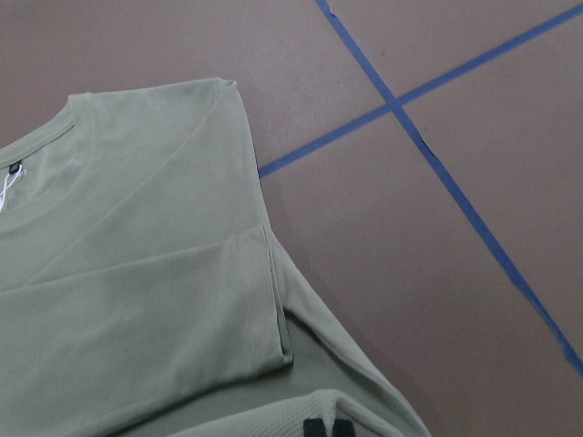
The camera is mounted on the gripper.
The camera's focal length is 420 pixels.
the shirt at column 137, row 273 depth ... 14.5 inches.
distance camera to the point at column 31, row 199 ... 16.5 inches.
camera depth of the point at column 438, row 85 ... 16.2 inches.
the point at column 127, row 325 z distance from camera ... 13.9 inches.
camera-to-point at column 484, row 370 distance ... 12.6 inches.
the point at column 468, row 401 depth ... 12.4 inches.
